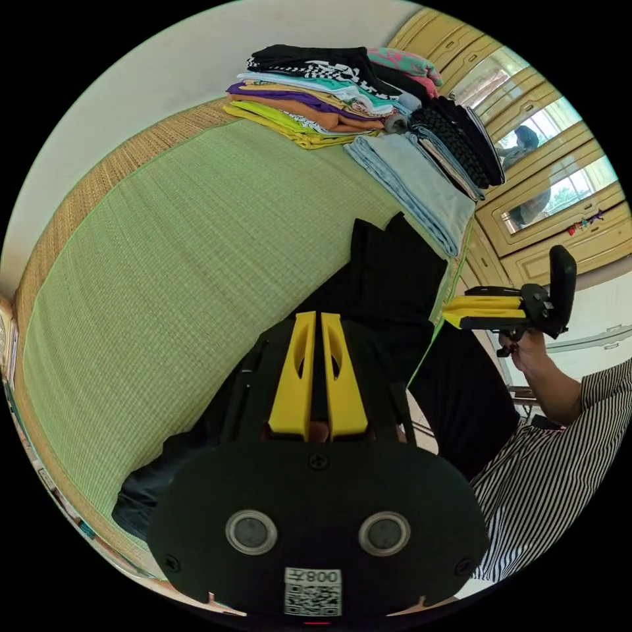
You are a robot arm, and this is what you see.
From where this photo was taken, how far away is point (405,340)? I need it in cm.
Estimated at 37.4 centimetres.
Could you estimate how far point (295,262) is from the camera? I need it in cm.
Roughly 35.6 centimetres from the viewpoint.
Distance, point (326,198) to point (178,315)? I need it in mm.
Approximately 420 millimetres.
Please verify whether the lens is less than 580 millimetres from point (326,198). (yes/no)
yes
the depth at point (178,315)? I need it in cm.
About 28.1 centimetres.
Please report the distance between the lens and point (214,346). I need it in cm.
Somewhere near 29.4 centimetres.
